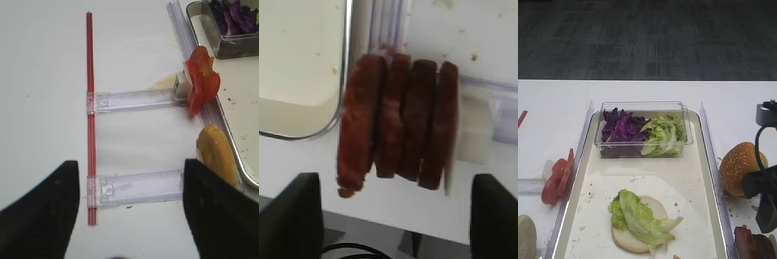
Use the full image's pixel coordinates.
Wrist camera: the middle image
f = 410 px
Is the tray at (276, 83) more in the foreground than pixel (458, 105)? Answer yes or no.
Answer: no
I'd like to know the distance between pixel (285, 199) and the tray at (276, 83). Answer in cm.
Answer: ~15.0cm
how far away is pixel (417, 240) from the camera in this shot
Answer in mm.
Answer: ~579mm
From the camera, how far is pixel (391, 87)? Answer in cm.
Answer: ~17.4cm
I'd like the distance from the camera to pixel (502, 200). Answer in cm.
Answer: ~10.0cm
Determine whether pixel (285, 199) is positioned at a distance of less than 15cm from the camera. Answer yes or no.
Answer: yes
